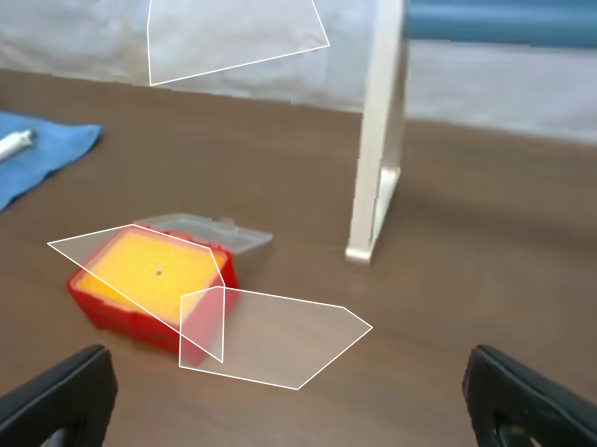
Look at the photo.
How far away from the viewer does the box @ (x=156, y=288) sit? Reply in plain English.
Its depth is about 340 mm.
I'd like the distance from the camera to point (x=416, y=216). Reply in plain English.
The depth is 477 mm.
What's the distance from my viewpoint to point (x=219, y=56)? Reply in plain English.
Roughly 716 mm from the viewpoint.
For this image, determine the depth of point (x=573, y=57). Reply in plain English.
532 mm or so.
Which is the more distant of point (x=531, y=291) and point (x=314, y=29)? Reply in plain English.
Point (x=314, y=29) sits farther back.
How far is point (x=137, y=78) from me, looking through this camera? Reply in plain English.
811 mm from the camera.
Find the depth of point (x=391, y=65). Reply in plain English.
It's about 328 mm away.
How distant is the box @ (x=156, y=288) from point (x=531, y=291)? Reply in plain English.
My estimate is 345 mm.
